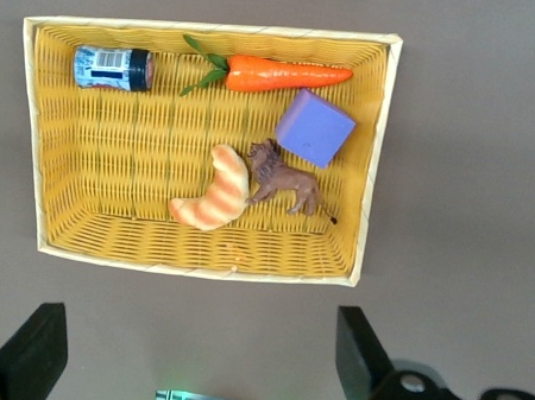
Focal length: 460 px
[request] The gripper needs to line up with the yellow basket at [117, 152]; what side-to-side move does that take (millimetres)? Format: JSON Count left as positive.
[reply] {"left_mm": 135}
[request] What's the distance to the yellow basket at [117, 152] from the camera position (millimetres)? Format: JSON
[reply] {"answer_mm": 574}
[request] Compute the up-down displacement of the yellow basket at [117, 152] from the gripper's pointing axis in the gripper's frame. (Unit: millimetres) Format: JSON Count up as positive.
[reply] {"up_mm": 8}
